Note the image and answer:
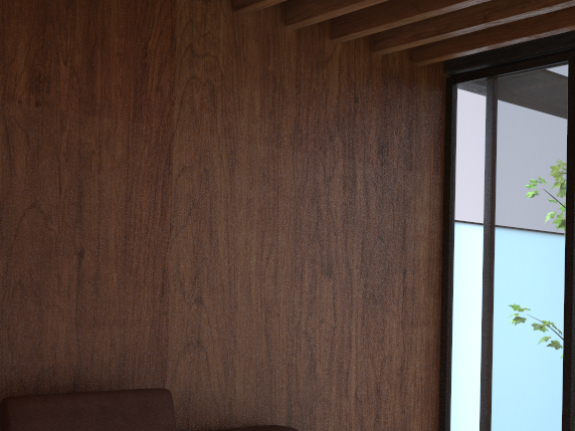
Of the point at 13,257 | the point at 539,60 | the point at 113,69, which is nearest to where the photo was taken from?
the point at 13,257

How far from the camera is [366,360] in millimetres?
4212

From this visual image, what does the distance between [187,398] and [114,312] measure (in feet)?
1.58

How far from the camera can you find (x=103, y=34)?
339 cm

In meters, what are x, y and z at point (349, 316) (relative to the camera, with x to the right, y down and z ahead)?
(0.29, 0.48, 4.15)

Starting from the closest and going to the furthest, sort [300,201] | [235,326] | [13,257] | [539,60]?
1. [13,257]
2. [235,326]
3. [300,201]
4. [539,60]

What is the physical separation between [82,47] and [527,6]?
1784 millimetres

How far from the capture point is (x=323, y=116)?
4.11 metres

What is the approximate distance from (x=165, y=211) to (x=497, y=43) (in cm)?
175

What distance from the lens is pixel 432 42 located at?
14.6 ft

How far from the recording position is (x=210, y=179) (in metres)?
3.68

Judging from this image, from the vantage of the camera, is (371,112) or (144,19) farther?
(371,112)

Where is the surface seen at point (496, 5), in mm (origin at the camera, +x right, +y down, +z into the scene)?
(881, -884, 3817)

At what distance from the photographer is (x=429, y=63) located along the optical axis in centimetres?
452

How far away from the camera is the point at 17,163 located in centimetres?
314

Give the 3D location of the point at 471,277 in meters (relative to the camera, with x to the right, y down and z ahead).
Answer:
(0.93, 0.32, 4.48)

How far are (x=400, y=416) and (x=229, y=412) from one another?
3.49 feet

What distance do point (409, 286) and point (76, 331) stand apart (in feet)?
5.99

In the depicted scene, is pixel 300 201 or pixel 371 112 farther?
pixel 371 112

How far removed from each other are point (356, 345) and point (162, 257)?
115 centimetres

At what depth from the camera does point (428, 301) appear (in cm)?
453

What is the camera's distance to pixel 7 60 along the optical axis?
3.14m

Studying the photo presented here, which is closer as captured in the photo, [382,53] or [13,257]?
[13,257]
